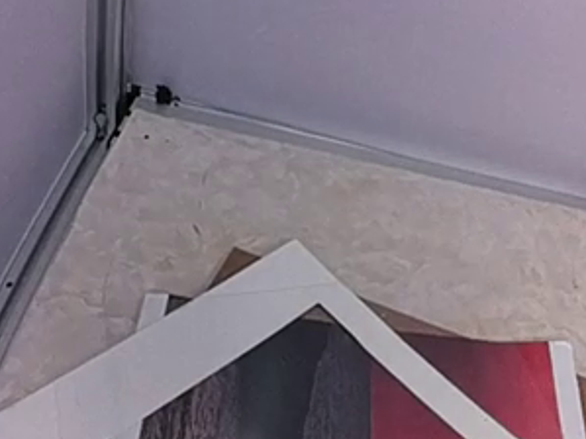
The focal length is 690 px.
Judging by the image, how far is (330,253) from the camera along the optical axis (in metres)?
0.504

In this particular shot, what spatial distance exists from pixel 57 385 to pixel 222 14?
1.051 feet

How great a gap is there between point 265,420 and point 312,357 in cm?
5.5

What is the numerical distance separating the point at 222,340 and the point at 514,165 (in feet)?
1.068

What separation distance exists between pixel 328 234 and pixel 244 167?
0.299 feet

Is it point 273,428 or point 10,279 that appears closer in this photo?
point 273,428

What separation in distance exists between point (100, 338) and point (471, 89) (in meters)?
0.354

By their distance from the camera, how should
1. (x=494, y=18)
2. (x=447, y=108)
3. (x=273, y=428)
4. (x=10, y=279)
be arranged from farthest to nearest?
(x=447, y=108) → (x=494, y=18) → (x=10, y=279) → (x=273, y=428)

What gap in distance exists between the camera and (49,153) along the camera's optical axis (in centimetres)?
52.5

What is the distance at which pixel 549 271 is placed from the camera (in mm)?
529

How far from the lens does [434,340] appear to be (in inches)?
18.06

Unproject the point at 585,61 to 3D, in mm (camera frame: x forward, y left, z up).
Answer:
(522, -239, 127)

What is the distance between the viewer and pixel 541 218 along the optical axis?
22.51 inches

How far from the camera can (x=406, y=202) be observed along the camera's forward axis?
1.832 feet

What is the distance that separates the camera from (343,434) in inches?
15.83

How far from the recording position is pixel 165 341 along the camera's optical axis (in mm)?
424

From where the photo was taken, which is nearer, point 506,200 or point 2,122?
point 2,122

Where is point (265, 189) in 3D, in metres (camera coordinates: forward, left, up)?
(0.540, 0.021, 0.024)

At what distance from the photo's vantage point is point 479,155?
0.604m

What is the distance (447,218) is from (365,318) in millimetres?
136

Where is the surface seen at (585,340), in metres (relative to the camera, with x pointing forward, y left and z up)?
(0.485, -0.217, -0.094)

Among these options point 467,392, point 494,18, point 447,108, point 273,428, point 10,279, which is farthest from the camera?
point 447,108

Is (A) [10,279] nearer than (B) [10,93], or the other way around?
(B) [10,93]
